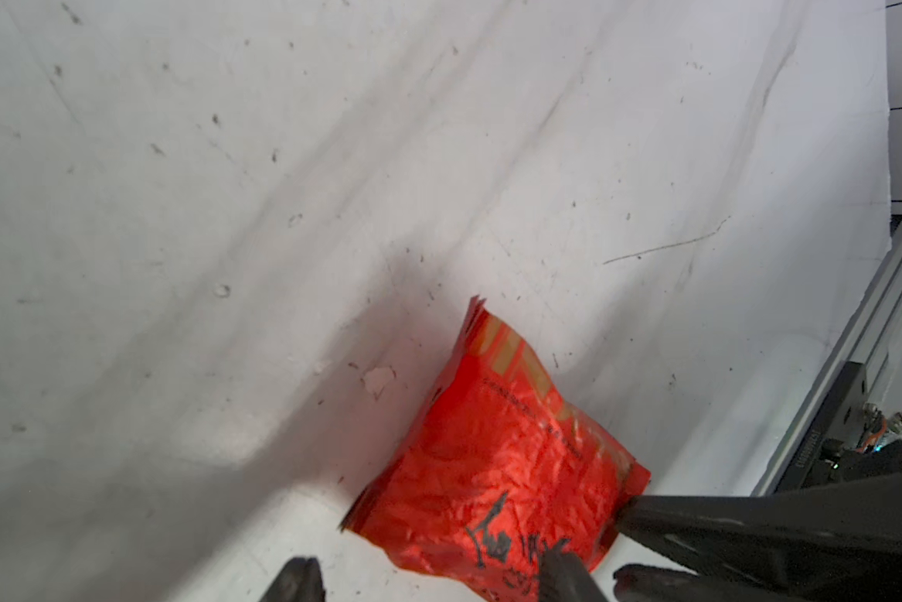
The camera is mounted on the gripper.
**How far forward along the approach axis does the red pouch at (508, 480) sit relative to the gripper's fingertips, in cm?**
Estimated 2.7 centimeters.

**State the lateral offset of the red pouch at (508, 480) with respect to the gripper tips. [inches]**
Close to 0.9 inches right.

